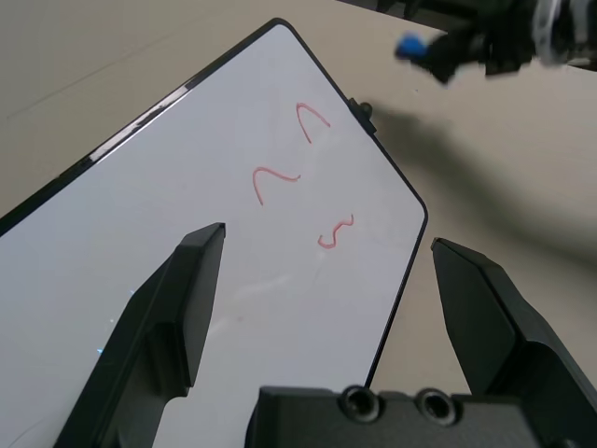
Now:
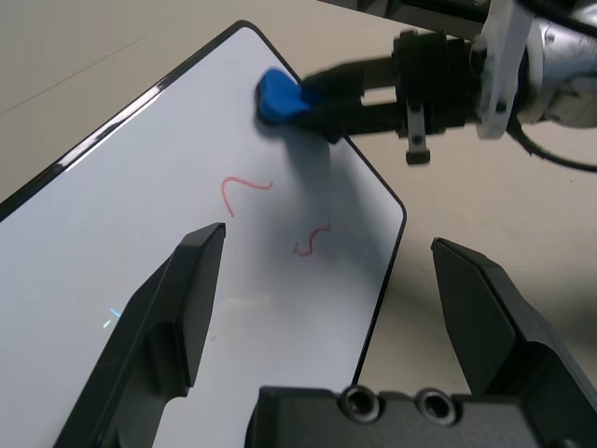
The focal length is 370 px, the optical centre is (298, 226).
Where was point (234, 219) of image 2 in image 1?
[263, 208]
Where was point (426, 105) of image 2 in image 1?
moved
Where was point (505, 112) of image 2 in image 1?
moved
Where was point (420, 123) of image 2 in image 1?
moved
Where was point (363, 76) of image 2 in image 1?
moved
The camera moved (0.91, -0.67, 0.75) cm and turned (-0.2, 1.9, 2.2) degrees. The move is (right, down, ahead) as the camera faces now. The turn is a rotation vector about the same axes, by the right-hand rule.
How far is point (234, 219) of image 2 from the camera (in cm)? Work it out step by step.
Match in image 1: (263, 208)
Lens distortion: small
With the camera's turn undone = (263, 208) rotated by (0.2, -1.9, -2.2) degrees = (250, 208)
Shift in x = 250 - 234 = 16 px
Pixels from centre = 250 - 298 = -48 px
Depth = (focal length × move right - pixels from centre × move ahead) / shift = (370 × 0.91 - (-48) × 0.75) / 16 = (336.7 - (-36)) / 16 = 372.7 / 16 = 23.3 cm
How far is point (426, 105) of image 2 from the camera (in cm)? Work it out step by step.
Match in image 1: it moved, so can't triangulate
Estimated depth ≈ 21.9 cm
